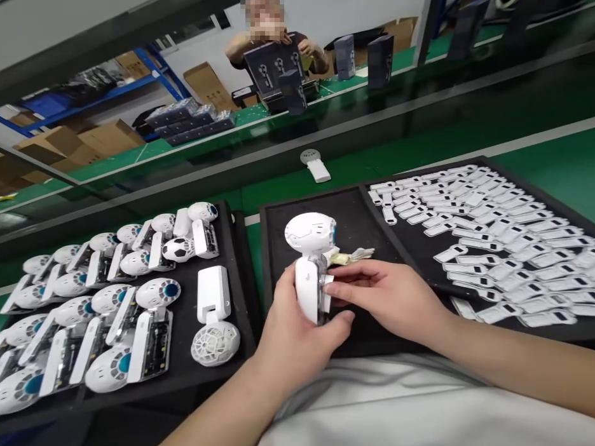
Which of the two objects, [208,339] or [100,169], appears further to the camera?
[100,169]

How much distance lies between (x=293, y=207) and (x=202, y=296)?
327 mm

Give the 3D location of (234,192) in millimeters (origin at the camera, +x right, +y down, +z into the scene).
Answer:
(-224, -146, 695)

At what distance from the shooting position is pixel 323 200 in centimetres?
52.1

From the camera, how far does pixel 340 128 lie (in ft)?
2.894

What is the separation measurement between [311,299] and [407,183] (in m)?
0.430

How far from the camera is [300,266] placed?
225mm

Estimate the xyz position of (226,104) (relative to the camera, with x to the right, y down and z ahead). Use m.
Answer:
(-0.841, -1.857, 2.274)

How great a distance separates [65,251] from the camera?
457mm

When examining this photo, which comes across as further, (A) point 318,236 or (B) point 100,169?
(B) point 100,169

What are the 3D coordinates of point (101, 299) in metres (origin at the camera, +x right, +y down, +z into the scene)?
(-0.346, 0.179, 0.336)

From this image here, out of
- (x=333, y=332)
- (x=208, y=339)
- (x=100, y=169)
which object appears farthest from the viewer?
(x=100, y=169)

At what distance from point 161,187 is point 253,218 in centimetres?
64.6

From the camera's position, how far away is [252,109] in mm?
1155

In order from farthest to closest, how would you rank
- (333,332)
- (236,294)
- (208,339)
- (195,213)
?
(195,213) > (236,294) > (208,339) > (333,332)

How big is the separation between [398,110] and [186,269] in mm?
1136

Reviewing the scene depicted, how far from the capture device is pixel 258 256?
44.8cm

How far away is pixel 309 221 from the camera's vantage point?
0.215 m

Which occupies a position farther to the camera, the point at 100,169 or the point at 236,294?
the point at 100,169

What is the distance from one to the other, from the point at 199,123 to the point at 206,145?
146mm

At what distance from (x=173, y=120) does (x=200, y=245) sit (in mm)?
1060

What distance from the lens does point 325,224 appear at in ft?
0.699

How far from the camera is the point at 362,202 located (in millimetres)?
478
